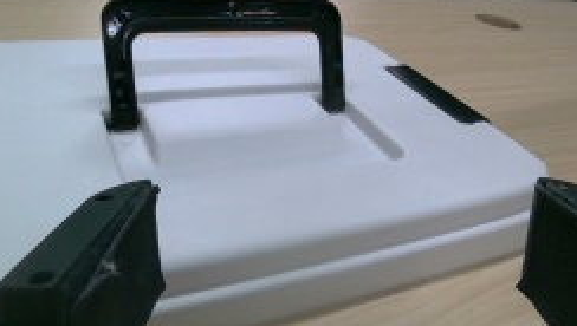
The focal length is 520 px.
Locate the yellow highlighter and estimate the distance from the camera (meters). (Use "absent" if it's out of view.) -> absent
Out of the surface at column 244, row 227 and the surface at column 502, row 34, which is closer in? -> the surface at column 244, row 227
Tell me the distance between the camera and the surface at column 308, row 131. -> 0.226 m
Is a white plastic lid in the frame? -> yes
